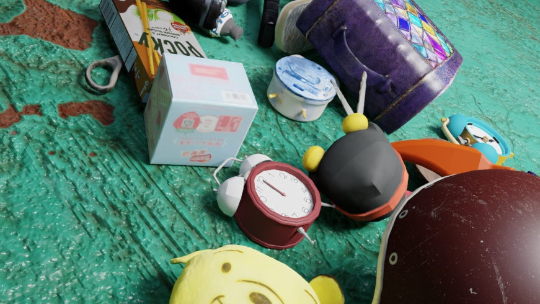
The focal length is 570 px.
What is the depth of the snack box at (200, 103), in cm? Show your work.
Edges: (144, 109), (257, 109)
True size: about 12.2 cm
Apparent size = 257 - 144 = 113 px
Depth = focal length * true size / apparent size = 570 * 12.2 / 113 = 61.5 cm
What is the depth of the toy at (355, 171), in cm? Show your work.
Edges: (337, 139), (387, 216)
True size: about 10.3 cm
Apparent size = sqrt((387 - 337)^2 + (216 - 139)^2) = 92 px
Depth = focal length * true size / apparent size = 570 * 10.3 / 92 = 63.8 cm
